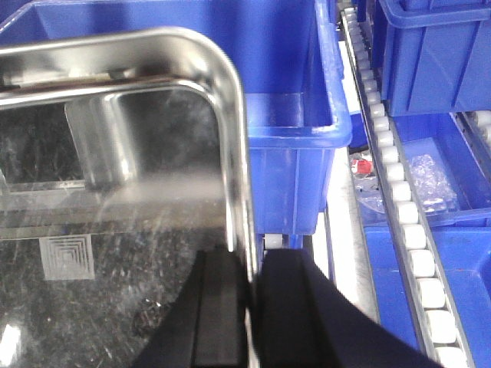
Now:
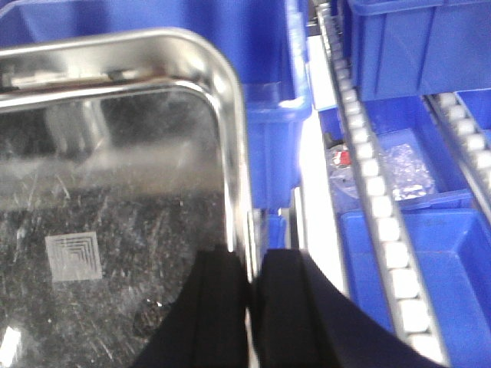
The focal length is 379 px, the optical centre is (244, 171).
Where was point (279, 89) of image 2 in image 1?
[303, 101]
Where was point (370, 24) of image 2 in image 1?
[406, 37]
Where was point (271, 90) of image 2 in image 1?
[294, 101]
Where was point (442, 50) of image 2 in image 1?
[480, 66]
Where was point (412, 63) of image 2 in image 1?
[448, 79]
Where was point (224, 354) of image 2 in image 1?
on the gripper
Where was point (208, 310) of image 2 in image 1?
on the gripper
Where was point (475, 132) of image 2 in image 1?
out of view
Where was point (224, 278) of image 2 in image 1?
on the gripper
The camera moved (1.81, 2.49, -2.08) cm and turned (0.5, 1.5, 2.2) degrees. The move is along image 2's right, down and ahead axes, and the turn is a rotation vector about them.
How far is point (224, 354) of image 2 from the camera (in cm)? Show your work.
Same point in image 1: it moves with the camera, so can't triangulate
Depth ≈ 7.5 cm
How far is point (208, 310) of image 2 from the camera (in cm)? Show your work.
Same point in image 1: it moves with the camera, so can't triangulate
Depth ≈ 8.9 cm
